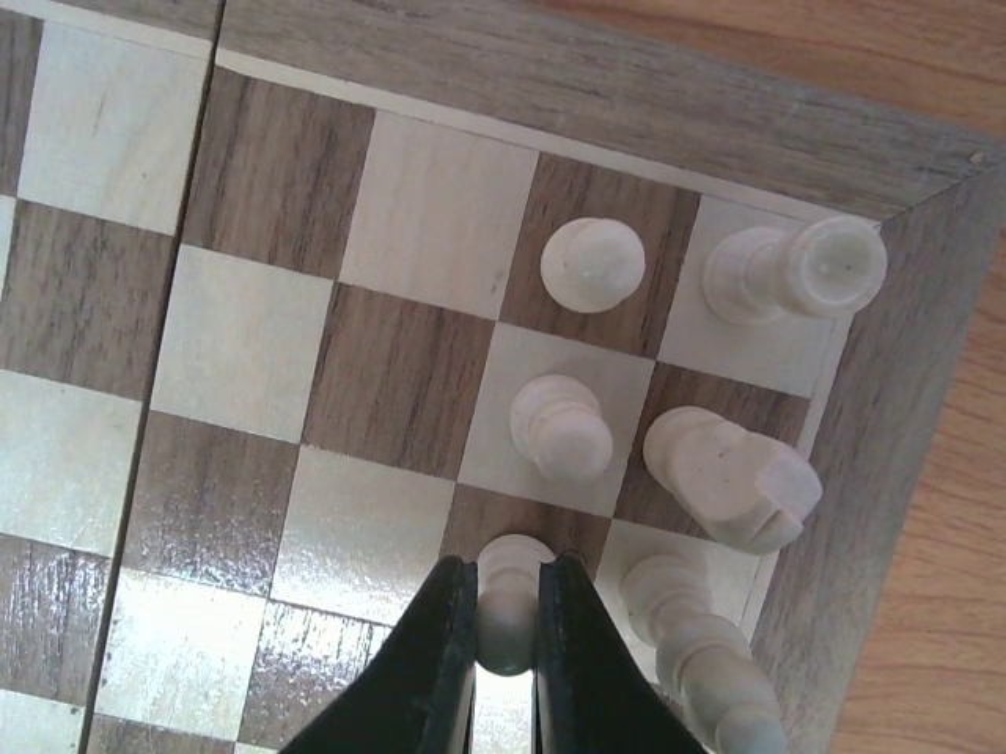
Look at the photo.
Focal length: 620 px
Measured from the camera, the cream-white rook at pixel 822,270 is 80 millimetres away.
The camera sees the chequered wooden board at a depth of 110 millimetres.
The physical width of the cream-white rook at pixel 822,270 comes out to 11 millimetres.
